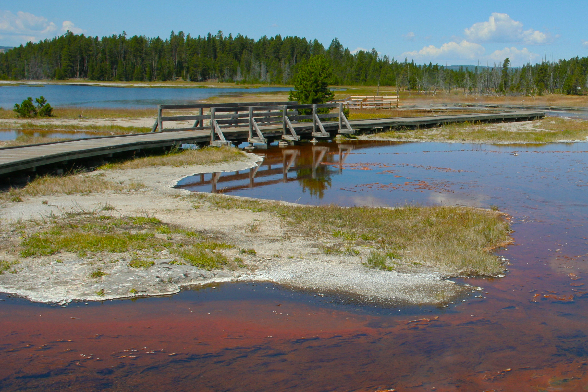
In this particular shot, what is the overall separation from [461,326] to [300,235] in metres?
3.33

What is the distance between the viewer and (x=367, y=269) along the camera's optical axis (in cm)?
680

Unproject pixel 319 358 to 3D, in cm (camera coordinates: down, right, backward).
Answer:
(153, 24, -474)

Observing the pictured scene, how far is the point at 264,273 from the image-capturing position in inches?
261

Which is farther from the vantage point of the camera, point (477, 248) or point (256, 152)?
point (256, 152)

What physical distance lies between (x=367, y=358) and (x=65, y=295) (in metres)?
3.54

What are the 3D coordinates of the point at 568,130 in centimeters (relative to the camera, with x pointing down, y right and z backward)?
(-384, 1601, -2934)

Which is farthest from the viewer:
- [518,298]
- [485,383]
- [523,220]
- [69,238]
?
[523,220]

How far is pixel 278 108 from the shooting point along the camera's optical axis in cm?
2366

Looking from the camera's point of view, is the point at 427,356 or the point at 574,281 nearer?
the point at 427,356

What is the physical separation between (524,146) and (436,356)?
21.2m

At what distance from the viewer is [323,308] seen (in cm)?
573

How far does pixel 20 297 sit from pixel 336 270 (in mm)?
3843

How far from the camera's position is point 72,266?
21.6 ft

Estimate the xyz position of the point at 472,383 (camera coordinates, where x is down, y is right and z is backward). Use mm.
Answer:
(1642, 1561, -4391)

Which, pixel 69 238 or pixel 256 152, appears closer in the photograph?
pixel 69 238

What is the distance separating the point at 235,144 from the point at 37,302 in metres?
16.4

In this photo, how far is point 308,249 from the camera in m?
7.53

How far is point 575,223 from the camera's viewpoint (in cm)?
956

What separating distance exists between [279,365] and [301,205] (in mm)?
5868

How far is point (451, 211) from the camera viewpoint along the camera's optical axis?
9.90 meters

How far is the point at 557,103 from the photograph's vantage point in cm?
6862

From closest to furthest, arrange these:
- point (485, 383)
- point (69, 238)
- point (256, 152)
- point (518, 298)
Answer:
point (485, 383) < point (518, 298) < point (69, 238) < point (256, 152)
